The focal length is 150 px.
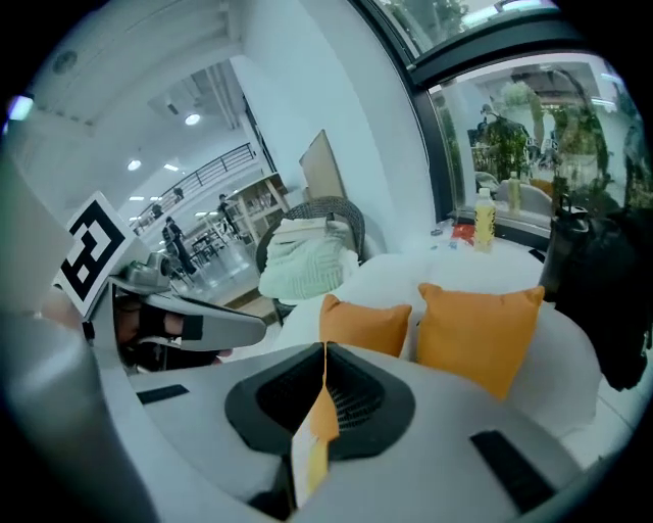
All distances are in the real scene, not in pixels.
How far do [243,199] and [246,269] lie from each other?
768mm

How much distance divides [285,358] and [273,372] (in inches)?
0.64

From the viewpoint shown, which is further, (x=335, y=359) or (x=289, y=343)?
(x=289, y=343)

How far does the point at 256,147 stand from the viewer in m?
4.34

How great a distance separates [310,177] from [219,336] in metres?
1.27

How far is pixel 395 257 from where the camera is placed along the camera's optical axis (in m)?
0.36

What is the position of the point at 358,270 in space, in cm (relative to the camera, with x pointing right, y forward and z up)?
(8.2, 40.8, -1.2)

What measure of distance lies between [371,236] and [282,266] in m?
0.48

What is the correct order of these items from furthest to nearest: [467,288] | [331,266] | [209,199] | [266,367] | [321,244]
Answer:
1. [209,199]
2. [321,244]
3. [331,266]
4. [467,288]
5. [266,367]

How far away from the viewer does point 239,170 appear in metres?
4.95

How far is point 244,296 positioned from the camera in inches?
50.20

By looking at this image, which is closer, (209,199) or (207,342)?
(207,342)

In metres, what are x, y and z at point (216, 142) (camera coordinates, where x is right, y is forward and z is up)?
(-4.247, 4.163, 4.702)

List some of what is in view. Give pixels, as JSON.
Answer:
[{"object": "white tag", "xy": [311, 439]}]

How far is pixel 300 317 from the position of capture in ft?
1.41

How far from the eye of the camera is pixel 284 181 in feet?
7.46

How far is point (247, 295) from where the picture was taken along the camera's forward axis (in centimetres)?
128.1

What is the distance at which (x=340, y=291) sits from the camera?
42.2cm
